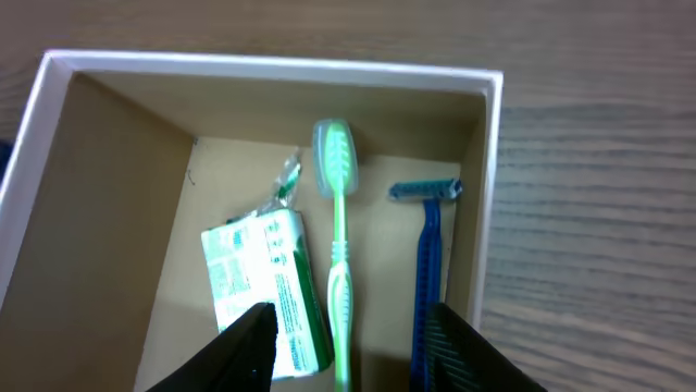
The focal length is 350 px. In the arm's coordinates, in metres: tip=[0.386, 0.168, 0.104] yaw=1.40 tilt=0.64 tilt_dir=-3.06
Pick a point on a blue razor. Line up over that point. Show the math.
Blue razor: pixel (429, 192)
Where the gripper would land: (381, 291)
Offset right in the picture ≈ 0.028 m
Offset up in the picture ≈ 0.055 m
Picture right, in the arm's axes = (cos(yaw), sin(yaw)) = (cos(1.40), sin(1.40)) = (0.170, 0.985)
Picture up, in the arm's axes = (-sin(yaw), cos(yaw)) = (-0.985, 0.170)
Move = offset right * picture right + offset up * picture up = 0.028 * (0.170, 0.985) + 0.055 * (-0.985, 0.170) = (-0.049, 0.037) m
New position = tip + move = (0.386, 0.168) + (-0.049, 0.037) = (0.337, 0.205) m
Distance to move = sqrt((-0.049)^2 + 0.037^2) = 0.061 m
Already lined up (within 0.02 m)? 0.061 >= 0.02, so no
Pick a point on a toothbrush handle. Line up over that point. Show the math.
Toothbrush handle: pixel (339, 273)
Where the gripper would land: (381, 291)
Offset right in the picture ≈ -0.016 m
Offset up in the picture ≈ 0.011 m
Picture right, in the arm's axes = (cos(yaw), sin(yaw)) = (cos(1.40), sin(1.40)) = (0.170, 0.985)
Picture up, in the arm's axes = (-sin(yaw), cos(yaw)) = (-0.985, 0.170)
Move = offset right * picture right + offset up * picture up = -0.016 * (0.170, 0.985) + 0.011 * (-0.985, 0.170) = (-0.014, -0.014) m
New position = tip + move = (0.386, 0.168) + (-0.014, -0.014) = (0.372, 0.154) m
Distance to move = sqrt((-0.014)^2 + (-0.014)^2) = 0.01980 m
Already lined up (within 0.02 m)? 0.01980 < 0.02, so yes
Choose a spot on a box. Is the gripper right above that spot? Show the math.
Box: pixel (163, 132)
Where the gripper would land: (381, 291)
Offset right in the picture ≈ -0.129 m
Offset up in the picture ≈ 0.093 m
Picture right, in the arm's axes = (cos(yaw), sin(yaw)) = (cos(1.40), sin(1.40)) = (0.170, 0.985)
Picture up, in the arm's axes = (-sin(yaw), cos(yaw)) = (-0.985, 0.170)
Move = offset right * picture right + offset up * picture up = -0.129 * (0.170, 0.985) + 0.093 * (-0.985, 0.170) = (-0.114, -0.111) m
New position = tip + move = (0.386, 0.168) + (-0.114, -0.111) = (0.272, 0.057) m
Distance to move = sqrt((-0.114)^2 + (-0.111)^2) = 0.159 m
Lined up (within 0.02 m)? 0.159 >= 0.02, so no
